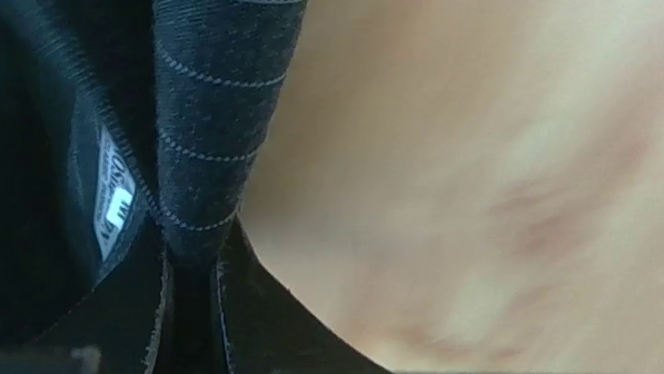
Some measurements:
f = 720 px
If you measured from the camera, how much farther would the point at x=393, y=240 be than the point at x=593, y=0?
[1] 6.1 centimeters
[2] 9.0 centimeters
2
